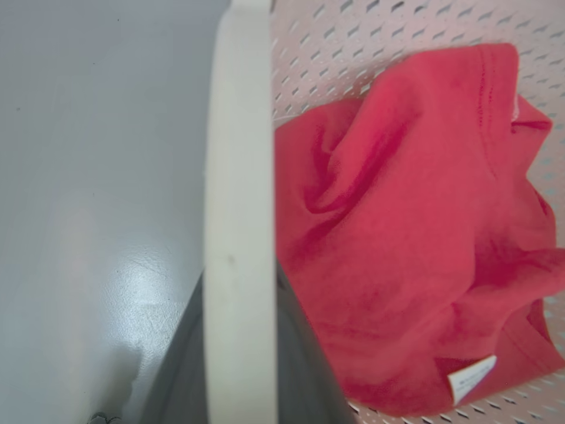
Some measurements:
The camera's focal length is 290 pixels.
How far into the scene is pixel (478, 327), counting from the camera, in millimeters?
142 millimeters
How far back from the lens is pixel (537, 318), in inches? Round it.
8 inches
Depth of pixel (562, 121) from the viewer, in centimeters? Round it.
18 centimeters
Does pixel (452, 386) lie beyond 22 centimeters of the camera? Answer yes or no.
no
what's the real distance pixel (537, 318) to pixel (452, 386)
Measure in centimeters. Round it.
9 centimeters
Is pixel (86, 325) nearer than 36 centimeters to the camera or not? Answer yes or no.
yes
